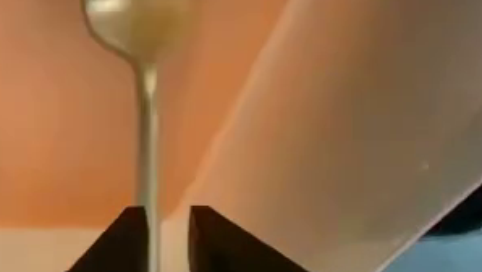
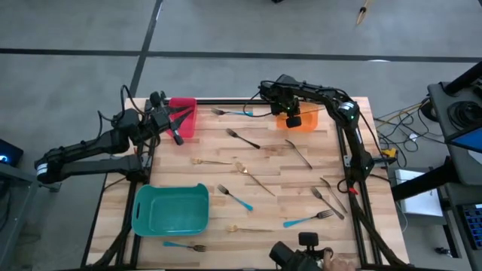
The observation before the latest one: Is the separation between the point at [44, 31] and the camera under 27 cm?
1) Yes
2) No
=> 1
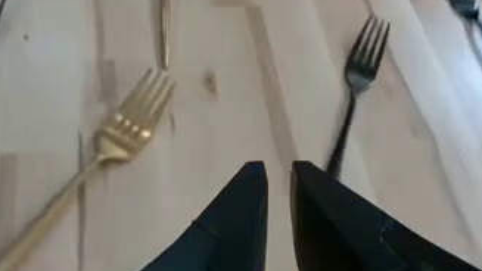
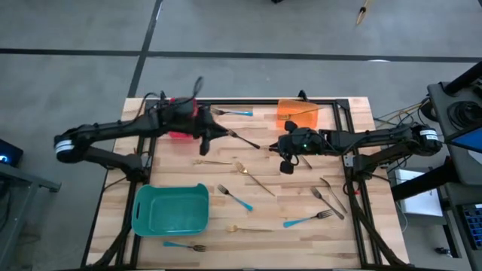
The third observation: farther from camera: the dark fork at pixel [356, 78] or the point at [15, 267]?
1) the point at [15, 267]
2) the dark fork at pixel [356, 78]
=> 2
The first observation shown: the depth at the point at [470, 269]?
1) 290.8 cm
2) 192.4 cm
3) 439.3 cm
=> 1
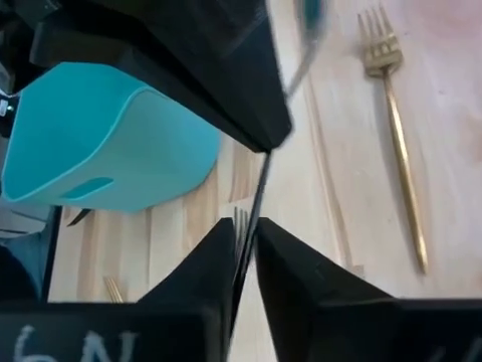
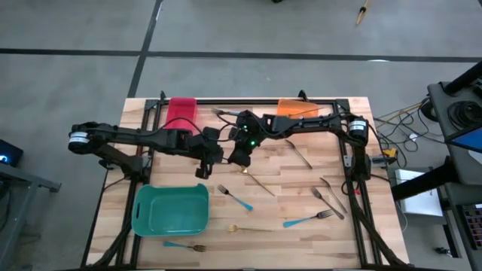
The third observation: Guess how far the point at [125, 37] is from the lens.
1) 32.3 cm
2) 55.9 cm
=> 1
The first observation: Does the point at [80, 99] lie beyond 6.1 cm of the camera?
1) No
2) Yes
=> 2
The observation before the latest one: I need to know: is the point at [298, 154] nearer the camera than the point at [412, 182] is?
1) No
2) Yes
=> 1
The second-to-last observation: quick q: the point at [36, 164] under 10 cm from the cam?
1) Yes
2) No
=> 2
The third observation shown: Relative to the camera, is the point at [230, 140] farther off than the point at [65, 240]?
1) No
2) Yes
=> 2
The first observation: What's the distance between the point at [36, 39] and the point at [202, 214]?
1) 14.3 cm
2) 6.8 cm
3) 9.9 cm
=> 2
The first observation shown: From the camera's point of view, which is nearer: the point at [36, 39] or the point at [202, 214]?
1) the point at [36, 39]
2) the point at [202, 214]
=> 2
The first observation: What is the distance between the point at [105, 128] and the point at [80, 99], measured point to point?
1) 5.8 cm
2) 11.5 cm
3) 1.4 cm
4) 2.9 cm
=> 3
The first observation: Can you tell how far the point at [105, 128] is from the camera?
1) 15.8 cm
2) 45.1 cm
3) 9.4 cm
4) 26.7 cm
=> 1
